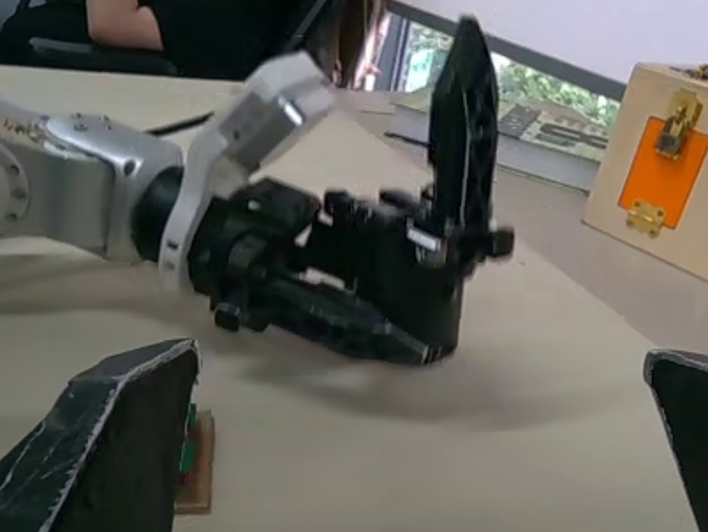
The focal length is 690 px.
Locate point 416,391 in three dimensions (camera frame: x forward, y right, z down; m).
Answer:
(0.309, 0.029, 0.057)

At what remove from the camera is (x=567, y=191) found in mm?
622

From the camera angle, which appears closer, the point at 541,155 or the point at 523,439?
the point at 523,439

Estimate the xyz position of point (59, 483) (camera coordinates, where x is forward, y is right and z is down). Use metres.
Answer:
(0.064, -0.027, 0.020)

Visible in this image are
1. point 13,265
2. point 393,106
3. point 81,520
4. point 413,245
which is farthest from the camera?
point 393,106

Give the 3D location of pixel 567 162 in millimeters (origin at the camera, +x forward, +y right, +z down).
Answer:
(619, 194, -92)

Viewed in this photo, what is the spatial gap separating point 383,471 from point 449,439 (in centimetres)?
3.7

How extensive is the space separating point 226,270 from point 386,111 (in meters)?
0.510

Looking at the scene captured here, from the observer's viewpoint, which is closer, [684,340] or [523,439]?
[523,439]

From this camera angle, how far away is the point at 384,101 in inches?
31.50

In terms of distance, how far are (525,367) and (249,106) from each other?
0.597 ft

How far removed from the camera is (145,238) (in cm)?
31.1

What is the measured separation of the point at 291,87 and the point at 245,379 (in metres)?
0.124

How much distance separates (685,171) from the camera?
0.484 meters

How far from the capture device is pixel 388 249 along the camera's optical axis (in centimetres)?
27.6

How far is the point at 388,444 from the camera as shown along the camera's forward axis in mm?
274

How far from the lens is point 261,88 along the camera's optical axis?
0.278m

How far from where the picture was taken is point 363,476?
25.7 centimetres

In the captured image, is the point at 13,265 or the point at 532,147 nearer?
the point at 13,265

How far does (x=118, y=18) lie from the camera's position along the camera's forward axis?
1.198 meters

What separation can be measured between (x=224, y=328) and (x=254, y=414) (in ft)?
0.142

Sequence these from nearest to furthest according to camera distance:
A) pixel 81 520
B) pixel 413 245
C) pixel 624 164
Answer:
pixel 81 520 < pixel 413 245 < pixel 624 164

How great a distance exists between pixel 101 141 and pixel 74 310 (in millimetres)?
80
